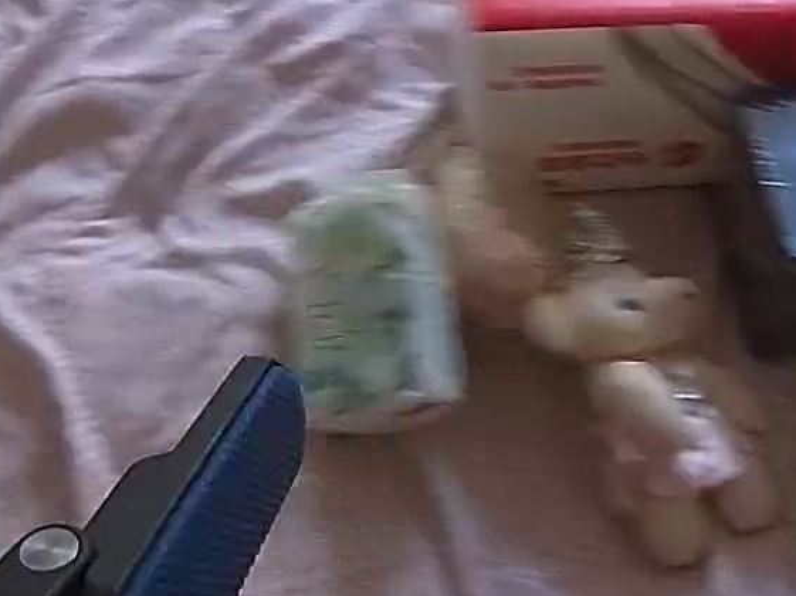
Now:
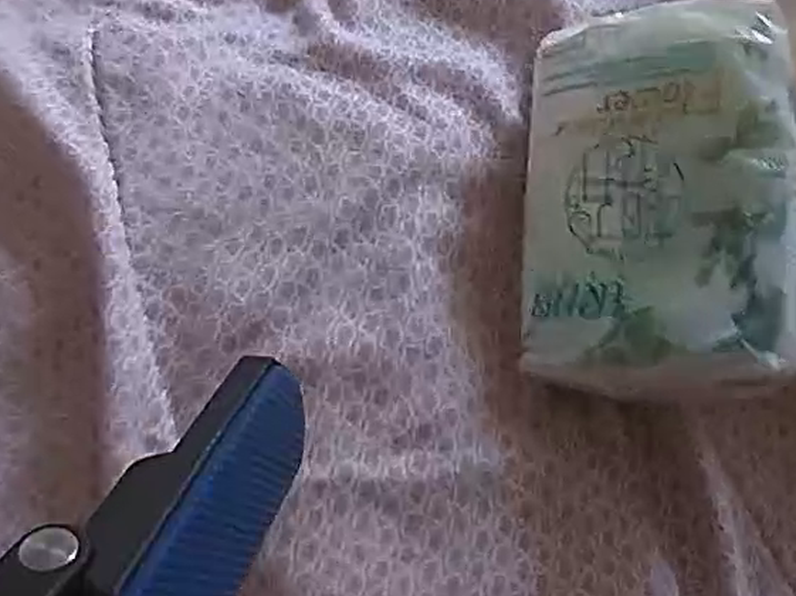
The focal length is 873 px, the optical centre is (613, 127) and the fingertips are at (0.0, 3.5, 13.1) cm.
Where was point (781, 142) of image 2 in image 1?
[410, 260]
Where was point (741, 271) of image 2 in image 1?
[398, 345]
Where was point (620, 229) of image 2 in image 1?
[334, 332]
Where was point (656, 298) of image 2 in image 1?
[357, 369]
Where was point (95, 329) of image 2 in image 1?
[64, 447]
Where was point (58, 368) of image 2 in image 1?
[52, 471]
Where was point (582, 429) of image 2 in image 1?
[353, 455]
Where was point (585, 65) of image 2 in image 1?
[306, 234]
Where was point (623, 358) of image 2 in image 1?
[348, 409]
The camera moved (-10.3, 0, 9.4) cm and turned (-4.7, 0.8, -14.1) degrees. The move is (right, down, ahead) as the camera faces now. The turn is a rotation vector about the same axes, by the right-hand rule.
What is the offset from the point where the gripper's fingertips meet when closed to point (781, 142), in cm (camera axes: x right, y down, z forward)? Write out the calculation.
Match in image 1: (410, 260)
Lens distortion: small
With the camera's turn undone = (410, 260) rotated by (4.7, -0.8, 14.1) degrees = (381, 134)
Parallax in x = 381 - 781 = -400 px
Pixels from centre = 381 - 613 = -232 px
Depth = (focal length * move right - pixels from centre * move ahead) / parallax = (873 * (-10.3) - (-232) * 9.4) / (-400) = (-8991.9 - (-2180.8)) / (-400) = -6811.1 / (-400) = 17.0 cm
Right of the camera = (x - centre x) * depth / focal length = (781 - 613) * 17.0 / 873 = 3.3 cm
Down from the camera = (y - centre y) * depth / focal length = (142 - 127) * 17.0 / 873 = 0.3 cm
Offset = (right, down, depth) - fingertips = (3.3, 0.3, 17.0) - (0.0, 3.5, 13.1) = (3.3, -3.2, 3.9) cm
Would the fingertips close on that exact spot? no
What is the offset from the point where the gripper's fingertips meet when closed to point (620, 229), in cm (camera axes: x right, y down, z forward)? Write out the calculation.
Match in image 1: (334, 332)
Lens distortion: too large to triangulate
Depth ≈ 16.8 cm
Right of the camera = (x - centre x) * depth / focal length = (620 - 613) * 16.8 / 873 = 0.1 cm
Down from the camera = (y - centre y) * depth / focal length = (229 - 127) * 16.8 / 873 = 2.0 cm
Offset = (right, down, depth) - fingertips = (0.1, 2.0, 16.8) - (0.0, 3.5, 13.1) = (0.1, -1.5, 3.7) cm
Would the fingertips close on that exact spot? no
